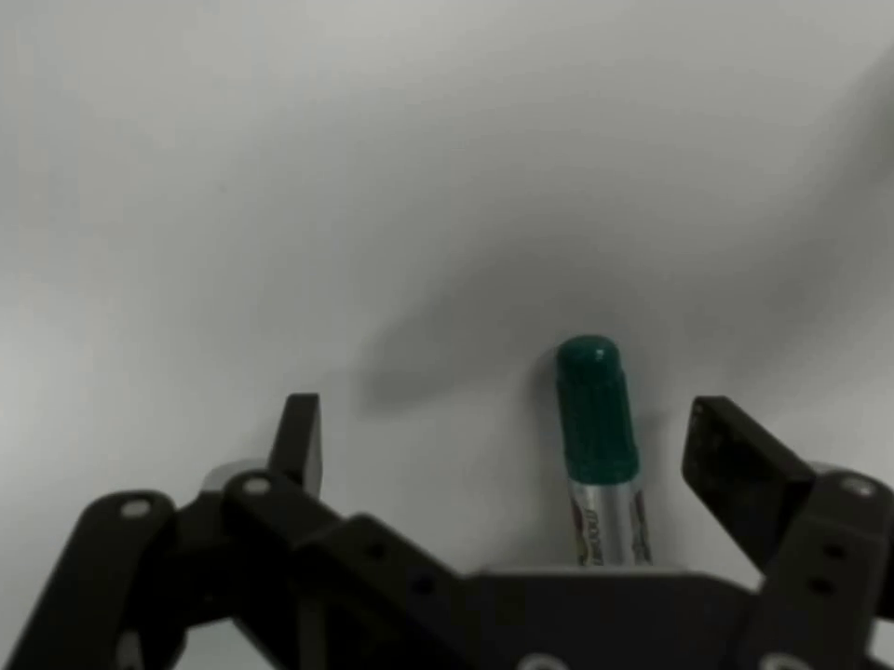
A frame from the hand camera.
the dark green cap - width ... 0.6 inches
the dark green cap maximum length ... 1.4 inches
